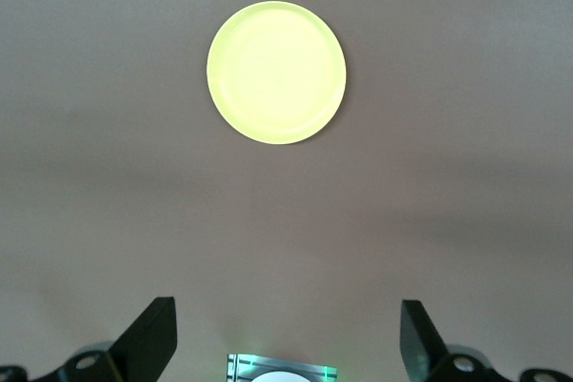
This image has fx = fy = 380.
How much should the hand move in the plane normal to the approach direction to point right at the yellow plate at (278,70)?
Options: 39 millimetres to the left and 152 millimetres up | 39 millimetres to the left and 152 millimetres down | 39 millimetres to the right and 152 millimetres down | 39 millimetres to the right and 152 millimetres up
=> 39 millimetres to the left and 152 millimetres up
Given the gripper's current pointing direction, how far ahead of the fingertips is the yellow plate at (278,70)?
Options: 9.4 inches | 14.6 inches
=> 14.6 inches
